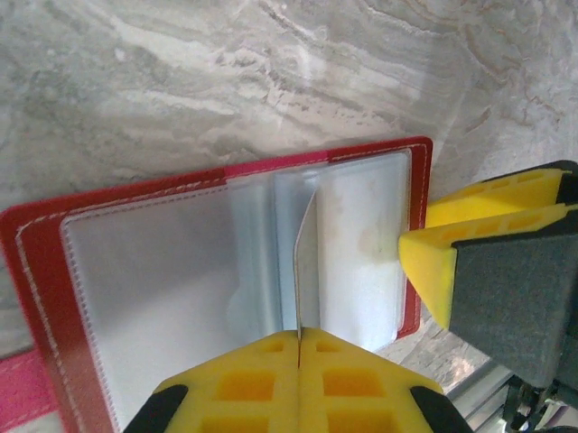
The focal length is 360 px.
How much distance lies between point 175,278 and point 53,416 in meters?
0.052

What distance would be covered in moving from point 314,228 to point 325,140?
0.035m

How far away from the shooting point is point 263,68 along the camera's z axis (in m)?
0.113

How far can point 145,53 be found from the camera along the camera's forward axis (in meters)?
0.094

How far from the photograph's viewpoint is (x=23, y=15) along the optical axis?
0.078 m

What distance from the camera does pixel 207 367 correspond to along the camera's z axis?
7.0cm

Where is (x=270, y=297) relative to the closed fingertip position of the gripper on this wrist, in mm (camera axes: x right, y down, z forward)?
(-10, -5, 39)

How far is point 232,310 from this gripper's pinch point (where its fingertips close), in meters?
0.043

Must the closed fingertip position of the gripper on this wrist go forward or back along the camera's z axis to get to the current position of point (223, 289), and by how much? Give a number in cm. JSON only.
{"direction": "forward", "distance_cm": 3.2}

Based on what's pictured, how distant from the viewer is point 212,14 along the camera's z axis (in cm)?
10.1

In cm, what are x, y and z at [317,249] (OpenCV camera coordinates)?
(0.9, 1.2, 13.1)

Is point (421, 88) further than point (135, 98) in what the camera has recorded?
Yes

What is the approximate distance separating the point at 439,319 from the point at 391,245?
0.120 ft

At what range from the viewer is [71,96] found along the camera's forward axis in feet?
0.284

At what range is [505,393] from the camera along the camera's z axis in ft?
1.126

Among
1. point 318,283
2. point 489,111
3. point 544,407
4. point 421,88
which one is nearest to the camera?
point 318,283

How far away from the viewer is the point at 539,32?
204mm

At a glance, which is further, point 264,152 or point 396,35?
point 396,35

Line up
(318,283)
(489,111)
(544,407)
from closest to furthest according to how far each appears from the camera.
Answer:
1. (318,283)
2. (489,111)
3. (544,407)

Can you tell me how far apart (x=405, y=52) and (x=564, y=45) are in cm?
15.5

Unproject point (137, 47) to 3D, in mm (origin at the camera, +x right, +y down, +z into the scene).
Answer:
(-41, -45, 92)

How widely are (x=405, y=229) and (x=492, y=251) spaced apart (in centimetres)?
5.2

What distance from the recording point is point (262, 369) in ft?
0.230

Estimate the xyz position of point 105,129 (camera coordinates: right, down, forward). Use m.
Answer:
(-0.050, -0.023, 0.093)

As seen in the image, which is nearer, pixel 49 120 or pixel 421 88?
pixel 49 120

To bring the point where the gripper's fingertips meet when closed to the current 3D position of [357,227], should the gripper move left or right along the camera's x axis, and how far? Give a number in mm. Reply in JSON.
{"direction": "right", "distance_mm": 24}
